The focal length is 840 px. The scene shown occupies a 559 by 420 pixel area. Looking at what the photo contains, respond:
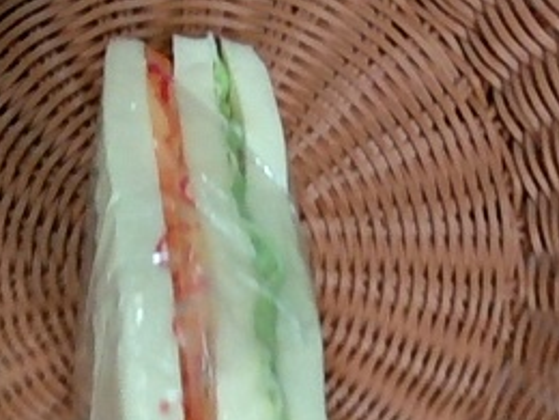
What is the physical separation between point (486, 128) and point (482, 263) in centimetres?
4.5

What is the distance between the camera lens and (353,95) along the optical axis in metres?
0.273

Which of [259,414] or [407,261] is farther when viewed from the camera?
[407,261]

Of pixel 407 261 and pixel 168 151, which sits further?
pixel 407 261

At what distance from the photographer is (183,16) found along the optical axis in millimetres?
268

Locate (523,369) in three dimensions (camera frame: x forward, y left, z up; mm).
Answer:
(276, -82, -53)

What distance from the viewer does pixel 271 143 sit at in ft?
0.800

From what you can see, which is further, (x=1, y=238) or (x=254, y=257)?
(x=1, y=238)

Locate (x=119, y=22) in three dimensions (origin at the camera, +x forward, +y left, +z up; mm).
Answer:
(267, 51, 59)

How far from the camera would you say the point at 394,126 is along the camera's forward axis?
0.275m

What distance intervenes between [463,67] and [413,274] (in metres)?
0.070

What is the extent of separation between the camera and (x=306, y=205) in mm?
277

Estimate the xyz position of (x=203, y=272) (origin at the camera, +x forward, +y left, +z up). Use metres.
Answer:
(0.226, 0.021, -0.017)

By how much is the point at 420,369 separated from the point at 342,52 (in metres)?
0.109

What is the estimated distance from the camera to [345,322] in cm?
28.1

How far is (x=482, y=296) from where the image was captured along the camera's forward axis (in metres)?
0.280

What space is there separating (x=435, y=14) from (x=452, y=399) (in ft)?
0.422

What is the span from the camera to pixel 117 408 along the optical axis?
22.3 centimetres

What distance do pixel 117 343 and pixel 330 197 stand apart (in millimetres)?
91

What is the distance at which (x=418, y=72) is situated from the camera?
10.72 inches

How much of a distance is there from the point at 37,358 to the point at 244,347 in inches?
3.50
